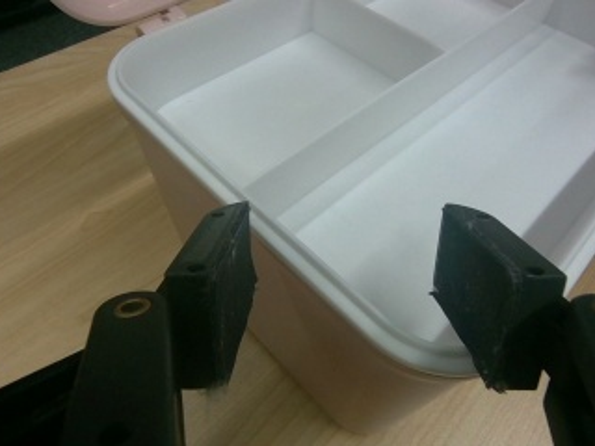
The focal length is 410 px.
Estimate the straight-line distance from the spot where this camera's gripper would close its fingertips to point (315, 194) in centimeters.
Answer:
3.6

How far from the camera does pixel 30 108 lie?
321 millimetres

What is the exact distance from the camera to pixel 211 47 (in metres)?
0.172

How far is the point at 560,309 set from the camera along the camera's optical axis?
0.065 m

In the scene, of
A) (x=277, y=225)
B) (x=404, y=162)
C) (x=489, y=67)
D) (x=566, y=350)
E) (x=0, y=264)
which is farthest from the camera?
(x=0, y=264)

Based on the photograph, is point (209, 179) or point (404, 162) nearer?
point (209, 179)

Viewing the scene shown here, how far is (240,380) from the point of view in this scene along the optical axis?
20.5 centimetres

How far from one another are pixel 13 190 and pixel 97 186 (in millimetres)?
54

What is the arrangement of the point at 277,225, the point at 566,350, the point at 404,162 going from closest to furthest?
the point at 566,350 < the point at 277,225 < the point at 404,162

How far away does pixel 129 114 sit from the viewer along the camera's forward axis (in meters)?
0.128

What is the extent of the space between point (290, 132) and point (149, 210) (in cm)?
14.1

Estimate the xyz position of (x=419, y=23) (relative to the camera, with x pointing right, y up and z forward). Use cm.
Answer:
(6.5, 10.6, 21.1)

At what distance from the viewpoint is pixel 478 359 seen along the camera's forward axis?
0.074 m

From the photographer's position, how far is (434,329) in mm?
110

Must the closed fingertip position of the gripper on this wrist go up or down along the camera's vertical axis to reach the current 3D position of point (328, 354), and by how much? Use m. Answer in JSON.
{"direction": "down", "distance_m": 0.034}

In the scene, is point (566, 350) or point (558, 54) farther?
point (558, 54)

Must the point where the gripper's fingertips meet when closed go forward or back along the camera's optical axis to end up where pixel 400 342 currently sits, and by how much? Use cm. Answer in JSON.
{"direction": "back", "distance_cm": 2.9}

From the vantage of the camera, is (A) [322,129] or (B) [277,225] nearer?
(B) [277,225]

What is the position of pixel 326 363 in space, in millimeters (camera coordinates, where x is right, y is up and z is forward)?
(10, -47, 134)

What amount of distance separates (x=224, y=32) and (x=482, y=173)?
122 millimetres

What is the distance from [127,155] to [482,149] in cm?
23.9

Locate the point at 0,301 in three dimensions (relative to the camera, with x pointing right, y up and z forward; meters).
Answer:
(-0.164, -0.044, 0.227)

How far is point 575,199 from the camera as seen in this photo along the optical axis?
0.478 ft

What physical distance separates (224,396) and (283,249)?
140 millimetres

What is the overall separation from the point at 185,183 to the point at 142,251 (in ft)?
0.474

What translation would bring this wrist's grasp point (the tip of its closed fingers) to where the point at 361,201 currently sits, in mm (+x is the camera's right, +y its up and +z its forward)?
(10, 15, 31)

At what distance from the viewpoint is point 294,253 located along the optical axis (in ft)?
0.294
